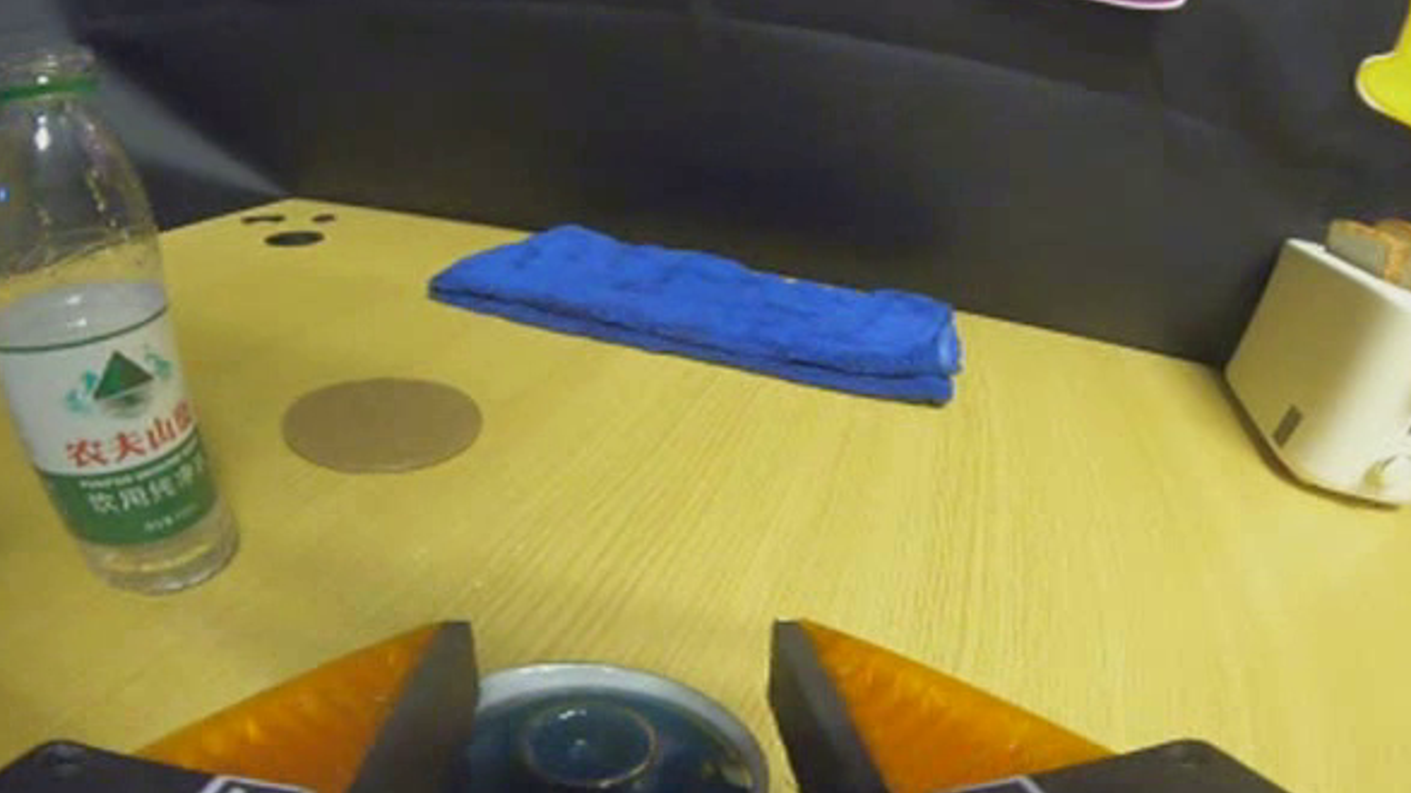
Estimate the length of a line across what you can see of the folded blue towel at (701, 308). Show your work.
Physical size ~ 36.3 cm
Endpoints: (457, 261), (960, 359)
Apparent size = sqrt((960 - 457)**2 + (359 - 261)**2) = 512 px
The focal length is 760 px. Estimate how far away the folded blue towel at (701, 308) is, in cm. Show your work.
Distance = focal length * physical size / apparent size = 760 * 36.3 / 512 = 53.9 cm
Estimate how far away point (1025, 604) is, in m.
0.290
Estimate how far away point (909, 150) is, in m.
0.531
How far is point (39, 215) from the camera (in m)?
0.160
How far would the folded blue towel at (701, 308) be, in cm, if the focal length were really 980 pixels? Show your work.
Distance = focal length * physical size / apparent size = 980 * 36.3 / 512 = 69.5 cm
